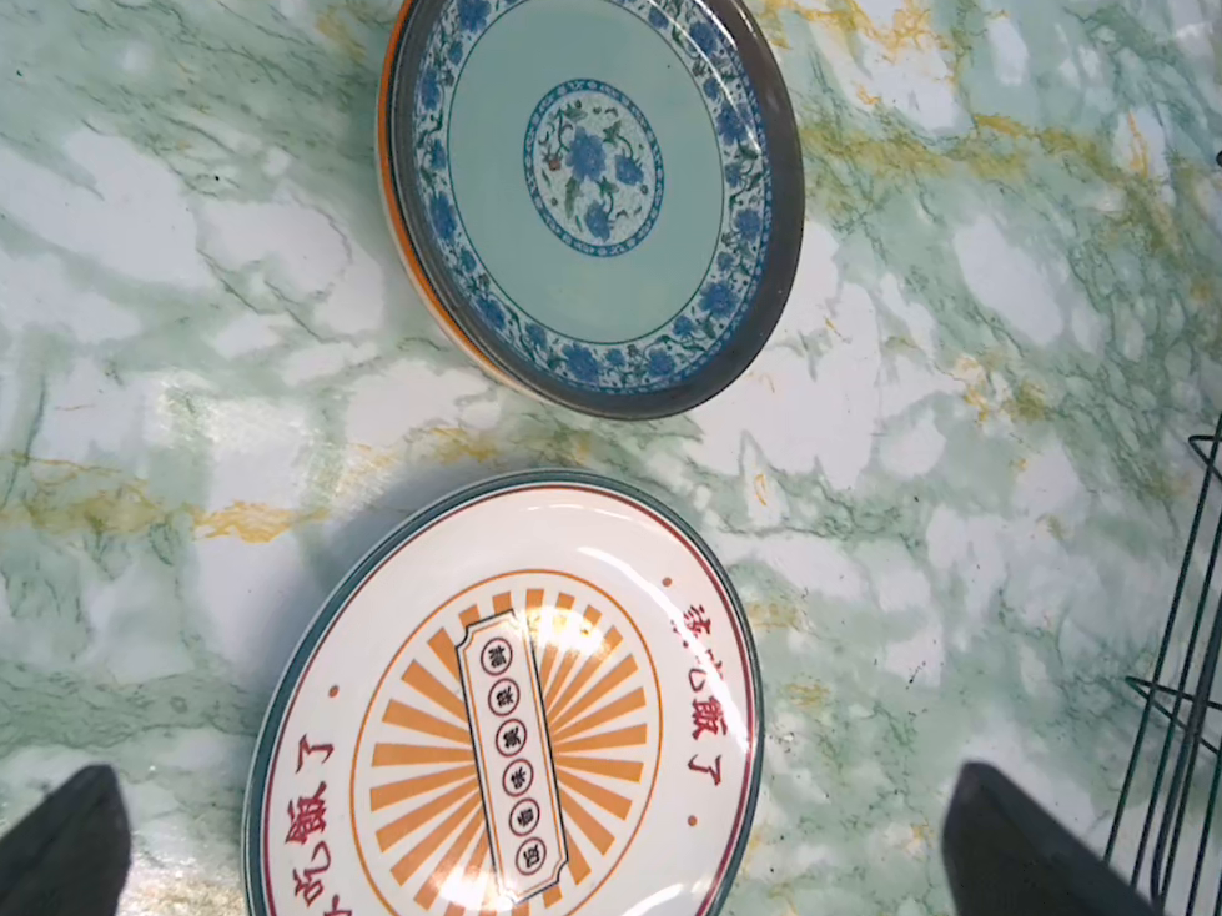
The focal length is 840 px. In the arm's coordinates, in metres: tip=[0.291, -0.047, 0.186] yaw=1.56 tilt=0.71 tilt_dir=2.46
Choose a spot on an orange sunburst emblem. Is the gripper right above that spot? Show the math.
Orange sunburst emblem: pixel (508, 751)
Where the gripper would land: (246, 557)
Offset right in the image ≈ 0.085 m
Offset up in the image ≈ -0.066 m
Image right, in the arm's axes = (cos(yaw), sin(yaw)) = (cos(1.56), sin(1.56)) = (0.011, 1.000)
Image up, in the arm's axes = (-sin(yaw), cos(yaw)) = (-1.000, 0.011)
Move = offset right * image right + offset up * image up = 0.085 * (0.011, 1.000) + (-0.066) * (-1.000, 0.011) = (0.067, 0.084) m
New position = tip + move = (0.291, -0.047) + (0.067, 0.084) = (0.358, 0.037) m
Length of the move = sqrt(0.067^2 + 0.084^2) = 0.107 m
Lined up (within 0.02 m)? 0.107 >= 0.02, so no
